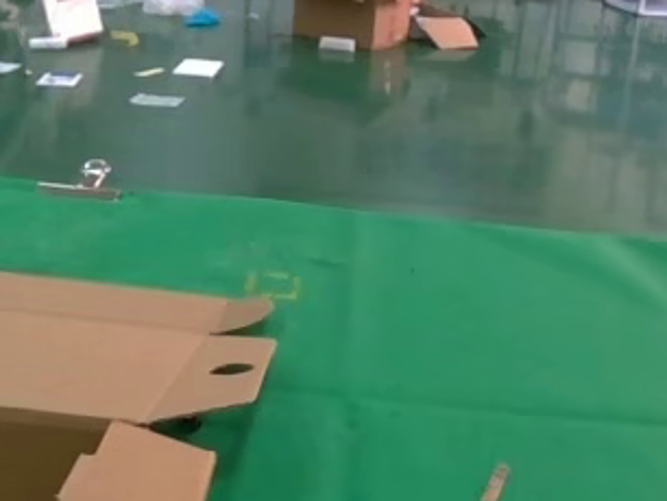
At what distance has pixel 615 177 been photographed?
2.929 metres

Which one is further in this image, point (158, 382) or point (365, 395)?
point (365, 395)

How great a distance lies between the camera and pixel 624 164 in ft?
10.003

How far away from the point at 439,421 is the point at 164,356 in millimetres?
164

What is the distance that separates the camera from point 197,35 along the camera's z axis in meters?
4.119

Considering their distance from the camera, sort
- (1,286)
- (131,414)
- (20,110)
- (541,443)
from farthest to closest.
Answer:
(20,110) > (1,286) > (541,443) > (131,414)

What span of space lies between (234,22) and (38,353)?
407.3 cm

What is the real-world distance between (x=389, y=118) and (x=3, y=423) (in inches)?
117.49

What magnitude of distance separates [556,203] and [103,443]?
2.502m

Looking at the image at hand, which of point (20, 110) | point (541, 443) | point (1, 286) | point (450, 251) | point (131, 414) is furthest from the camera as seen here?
point (20, 110)

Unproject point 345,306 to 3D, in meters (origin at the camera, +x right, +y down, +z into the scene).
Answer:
(0.008, 0.039, 0.613)

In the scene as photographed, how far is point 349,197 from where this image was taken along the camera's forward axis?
2677mm

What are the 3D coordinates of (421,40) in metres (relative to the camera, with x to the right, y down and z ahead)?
(0.444, -1.064, 4.292)

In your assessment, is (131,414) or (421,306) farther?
(421,306)

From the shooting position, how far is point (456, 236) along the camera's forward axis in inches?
28.49

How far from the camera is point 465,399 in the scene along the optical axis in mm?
525

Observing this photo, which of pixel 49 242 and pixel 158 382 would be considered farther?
pixel 49 242

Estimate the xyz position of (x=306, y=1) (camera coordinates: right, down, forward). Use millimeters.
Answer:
(-136, -1238, 4184)

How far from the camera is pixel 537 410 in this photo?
519 millimetres

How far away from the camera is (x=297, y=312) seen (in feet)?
1.969

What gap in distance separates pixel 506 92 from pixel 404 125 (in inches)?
25.60

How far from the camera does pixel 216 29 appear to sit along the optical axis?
167.21 inches

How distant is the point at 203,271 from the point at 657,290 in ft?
1.126
